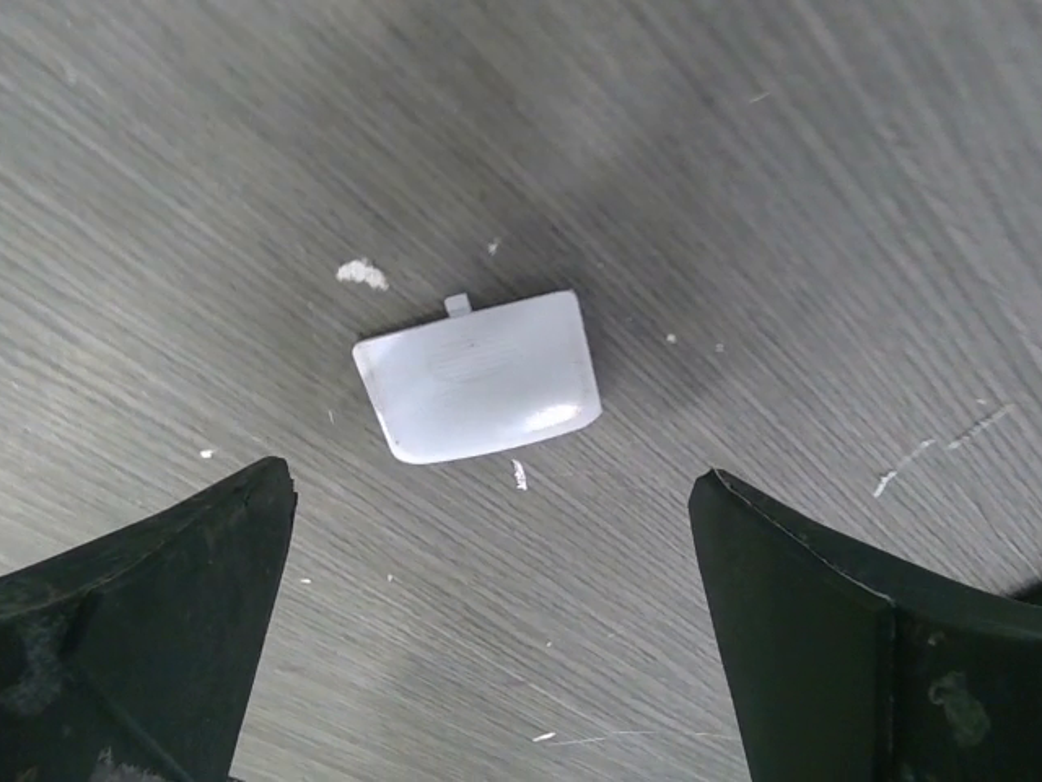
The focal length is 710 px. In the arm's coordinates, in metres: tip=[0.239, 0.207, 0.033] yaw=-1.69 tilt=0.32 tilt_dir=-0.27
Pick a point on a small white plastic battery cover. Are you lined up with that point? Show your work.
Small white plastic battery cover: at (477, 378)
Going straight down, the gripper lands at: (487, 434)
Gap right in the picture ≈ -0.002 m
Gap up in the picture ≈ 0.015 m
Picture right, in the arm's axes = (cos(yaw), sin(yaw)) = (cos(-1.69), sin(-1.69)) = (-0.119, -0.993)
Picture up, in the arm's axes = (-sin(yaw), cos(yaw)) = (0.993, -0.119)
Move = gap right × picture right + gap up × picture up = -0.002 × (-0.119, -0.993) + 0.015 × (0.993, -0.119) = (0.015, 0.000) m
Goal = tip + move = (0.239, 0.207) + (0.015, 0.000) = (0.254, 0.207) m
Length of the move = √(0.015² + 0.000²) = 0.015 m
Lined up (within 0.02 m)? 0.015 < 0.02, so yes
